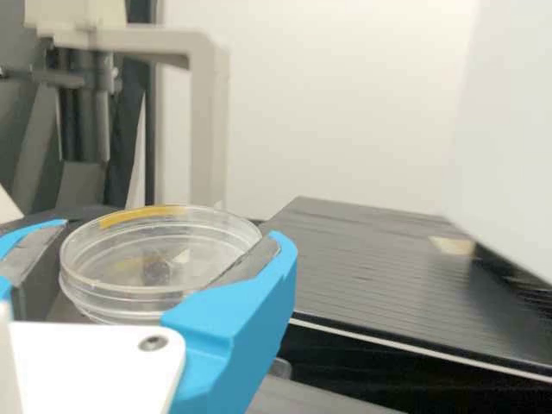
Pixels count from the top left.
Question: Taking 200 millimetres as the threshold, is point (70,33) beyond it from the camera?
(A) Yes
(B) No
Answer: A

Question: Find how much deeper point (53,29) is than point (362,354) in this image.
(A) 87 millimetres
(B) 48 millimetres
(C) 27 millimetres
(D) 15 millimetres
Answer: B

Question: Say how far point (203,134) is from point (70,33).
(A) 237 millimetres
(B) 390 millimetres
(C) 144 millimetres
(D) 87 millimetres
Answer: C

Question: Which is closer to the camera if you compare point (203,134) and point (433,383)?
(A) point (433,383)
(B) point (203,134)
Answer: A

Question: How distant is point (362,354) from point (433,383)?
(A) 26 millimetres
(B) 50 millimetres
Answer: B

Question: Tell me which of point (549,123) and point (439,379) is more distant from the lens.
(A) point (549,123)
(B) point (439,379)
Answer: A

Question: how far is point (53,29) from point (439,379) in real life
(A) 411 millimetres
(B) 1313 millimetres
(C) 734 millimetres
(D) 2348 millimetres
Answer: A

